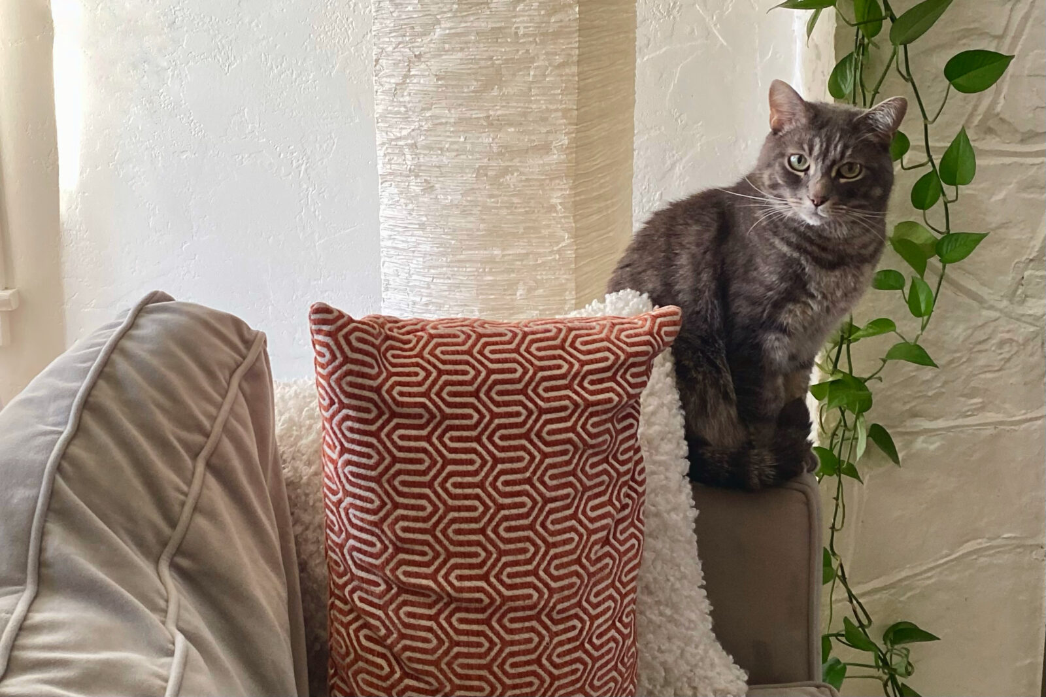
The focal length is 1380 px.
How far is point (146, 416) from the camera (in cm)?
109.5
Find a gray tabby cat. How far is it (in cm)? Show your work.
Pixel: (769, 282)
Edges: (700, 479), (829, 106)
Size in pixels = sqrt((829 - 700)**2 + (479 - 106)**2) = 395 px
Real size ~ 41.1 cm
Depth = focal length * real size / size in pixels = 1380 * 41.1 / 395 = 143.6 cm
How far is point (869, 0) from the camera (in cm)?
160.5
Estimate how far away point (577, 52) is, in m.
1.496
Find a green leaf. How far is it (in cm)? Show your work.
Pixel: (976, 70)
Edges: (944, 76), (1012, 59)
Size in pixels = sqrt((1012 - 944)**2 + (76 - 59)**2) = 70 px
Real size ~ 8.0 cm
Depth = focal length * real size / size in pixels = 1380 * 8.0 / 70 = 157.7 cm
